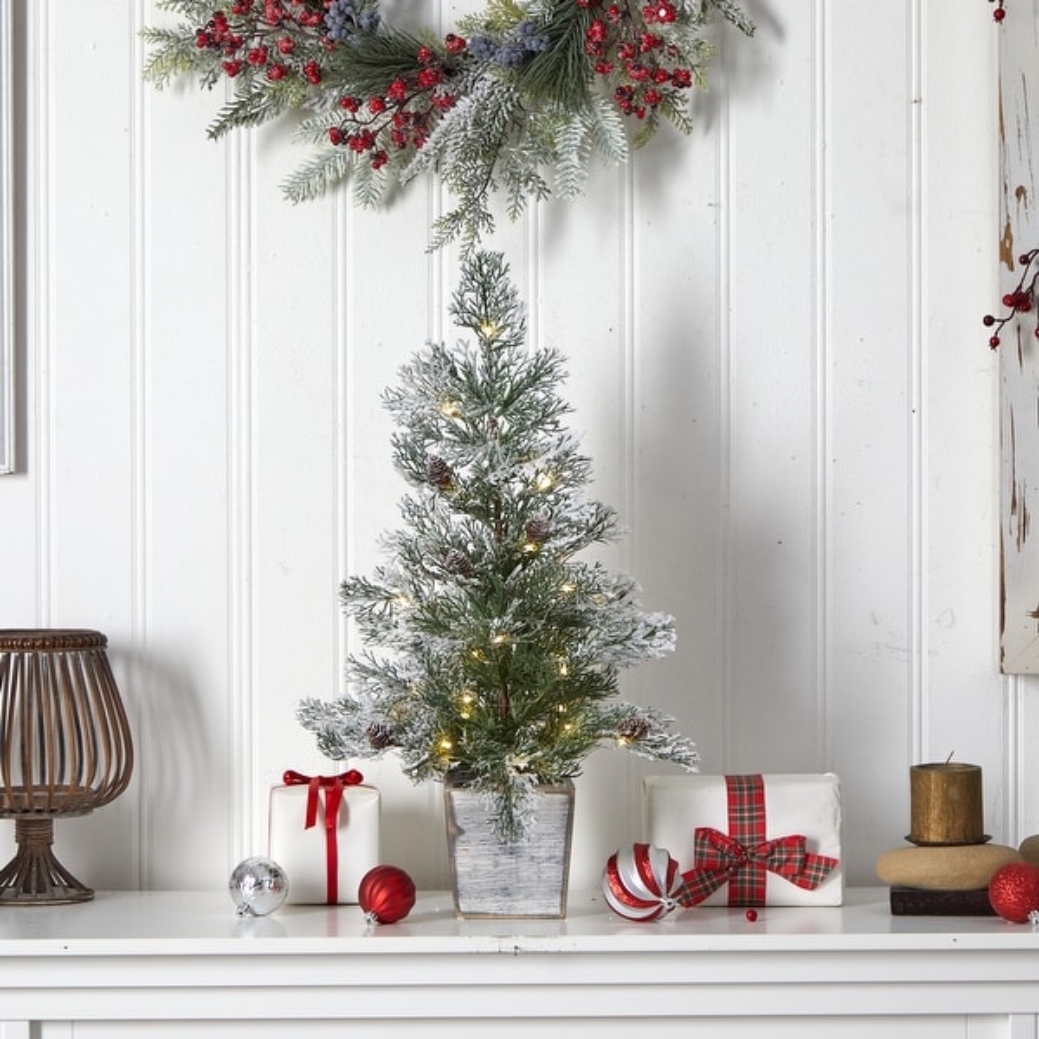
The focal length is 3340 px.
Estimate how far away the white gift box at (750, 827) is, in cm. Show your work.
Edge pixels: (645, 839), (843, 839)
Actual size: about 21.1 cm
Size in pixels = 843 - 645 = 198 px
Depth = focal length * actual size / size in pixels = 3340 * 21.1 / 198 = 355.9 cm
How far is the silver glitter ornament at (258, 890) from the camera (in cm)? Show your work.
Edge pixels: (257, 857), (257, 918)
Actual size: about 6.4 cm
Size in pixels = 918 - 857 = 61 px
Depth = focal length * actual size / size in pixels = 3340 * 6.4 / 61 = 350.4 cm
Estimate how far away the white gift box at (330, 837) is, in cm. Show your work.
Edge pixels: (323, 776), (323, 905)
Actual size: about 13.9 cm
Size in pixels = 905 - 776 = 129 px
Depth = focal length * actual size / size in pixels = 3340 * 13.9 / 129 = 359.9 cm
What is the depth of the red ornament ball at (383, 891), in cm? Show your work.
Edge pixels: (387, 864), (387, 925)
Actual size: about 6.3 cm
Size in pixels = 925 - 864 = 61 px
Depth = focal length * actual size / size in pixels = 3340 * 6.3 / 61 = 345.0 cm
